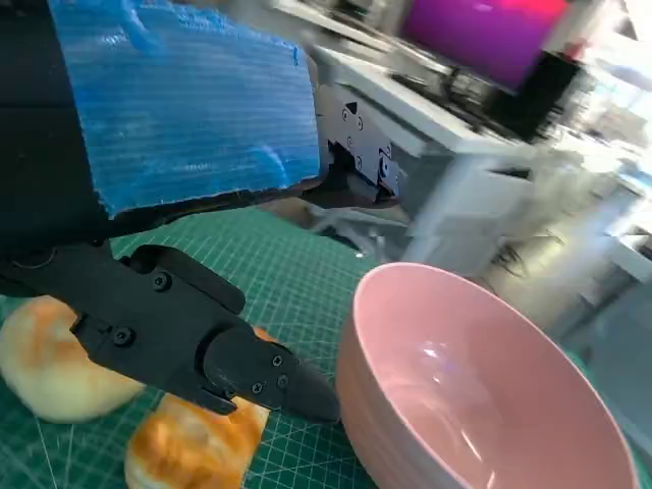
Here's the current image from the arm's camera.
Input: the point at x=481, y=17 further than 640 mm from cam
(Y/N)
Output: Y
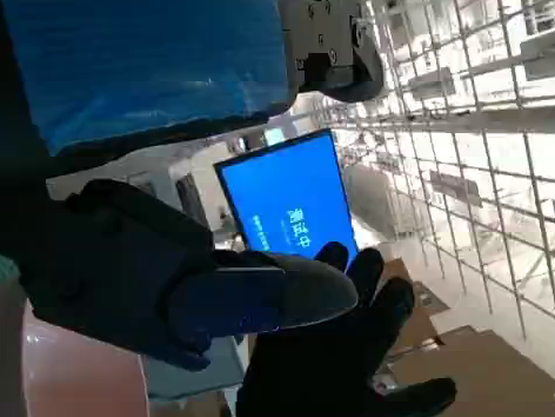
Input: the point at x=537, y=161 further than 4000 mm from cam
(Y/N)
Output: N
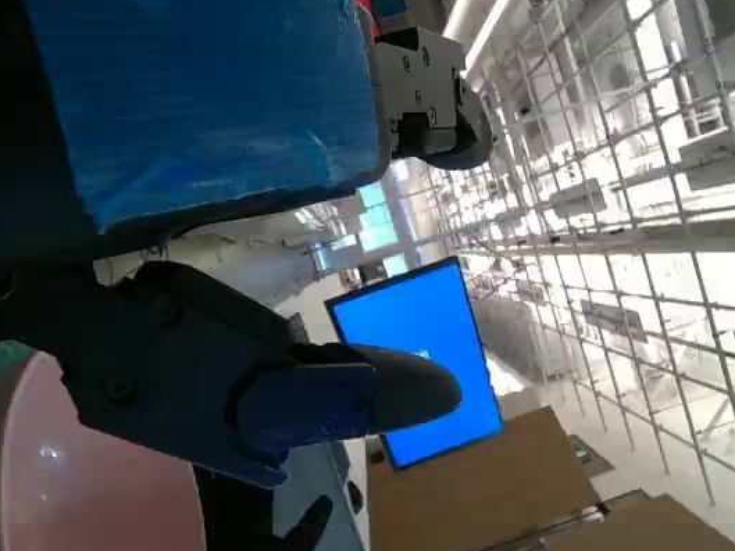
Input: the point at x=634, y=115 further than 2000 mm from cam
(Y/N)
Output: Y
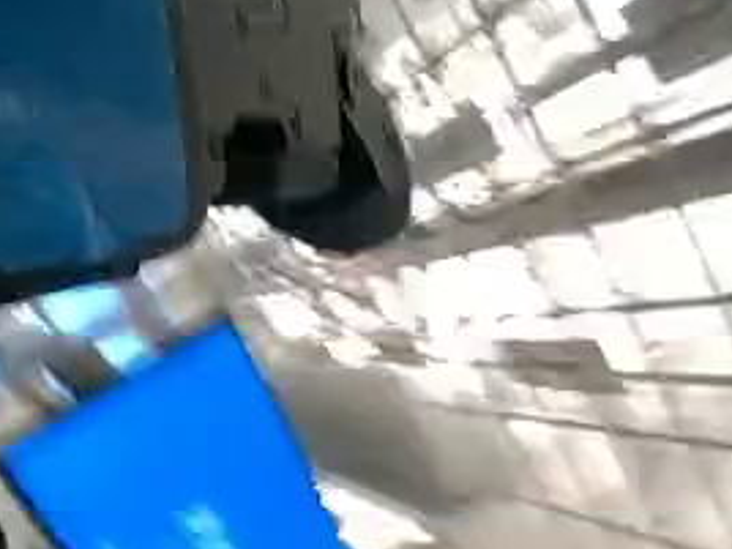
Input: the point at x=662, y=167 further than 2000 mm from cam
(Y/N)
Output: Y
